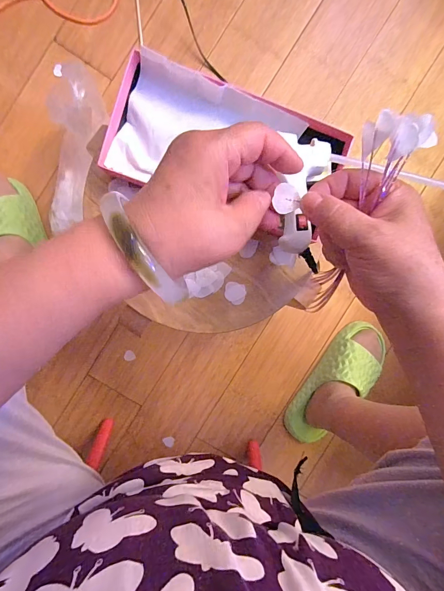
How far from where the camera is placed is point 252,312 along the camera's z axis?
0.34 metres

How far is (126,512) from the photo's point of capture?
0.19 m

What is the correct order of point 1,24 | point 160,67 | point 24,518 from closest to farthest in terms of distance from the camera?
point 24,518
point 160,67
point 1,24

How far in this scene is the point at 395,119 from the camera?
0.19 m

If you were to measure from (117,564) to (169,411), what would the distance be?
0.51 metres

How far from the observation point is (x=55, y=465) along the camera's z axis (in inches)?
12.07

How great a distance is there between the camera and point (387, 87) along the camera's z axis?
63.6 centimetres

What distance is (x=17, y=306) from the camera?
0.16 m

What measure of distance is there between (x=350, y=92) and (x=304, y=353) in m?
0.54

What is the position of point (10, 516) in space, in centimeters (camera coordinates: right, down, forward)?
(-16.7, 17.6, 25.2)

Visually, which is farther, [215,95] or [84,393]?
[84,393]

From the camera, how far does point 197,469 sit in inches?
12.27

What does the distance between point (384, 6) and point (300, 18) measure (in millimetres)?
171

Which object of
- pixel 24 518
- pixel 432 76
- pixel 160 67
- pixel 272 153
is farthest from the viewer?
pixel 432 76

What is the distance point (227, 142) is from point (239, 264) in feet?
0.58

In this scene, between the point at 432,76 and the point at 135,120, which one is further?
the point at 432,76

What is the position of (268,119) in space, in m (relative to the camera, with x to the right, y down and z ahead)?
(0.046, -0.175, 0.316)

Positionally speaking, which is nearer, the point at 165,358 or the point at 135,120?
the point at 135,120

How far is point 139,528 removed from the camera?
175 mm

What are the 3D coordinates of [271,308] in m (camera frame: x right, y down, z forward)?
(0.054, 0.014, 0.346)

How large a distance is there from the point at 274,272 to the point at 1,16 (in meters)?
0.70

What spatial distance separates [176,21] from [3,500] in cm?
76.3

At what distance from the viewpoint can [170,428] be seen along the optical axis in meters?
0.65
